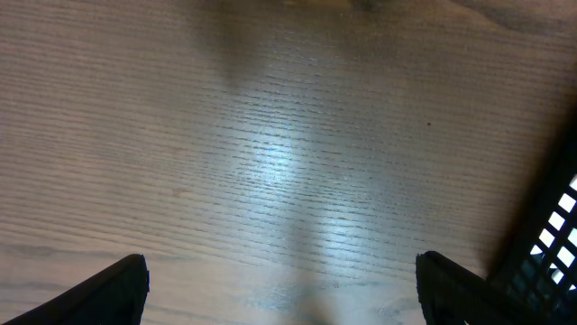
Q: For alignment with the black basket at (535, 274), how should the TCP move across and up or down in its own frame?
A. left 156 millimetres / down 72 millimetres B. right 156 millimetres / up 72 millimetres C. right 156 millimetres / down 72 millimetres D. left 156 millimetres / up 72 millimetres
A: C
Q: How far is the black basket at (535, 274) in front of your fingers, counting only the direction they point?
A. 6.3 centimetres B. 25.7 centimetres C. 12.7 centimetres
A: A
